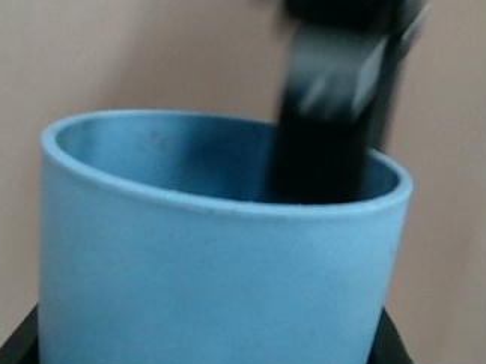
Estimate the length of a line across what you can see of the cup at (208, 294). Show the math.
Physical span ≈ 7.1 cm
Opposite edges: (39, 294), (384, 294)
Span in the image = 384 - 39 = 345 px
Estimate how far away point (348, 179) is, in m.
0.15
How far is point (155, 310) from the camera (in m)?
0.10
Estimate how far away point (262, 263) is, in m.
0.10
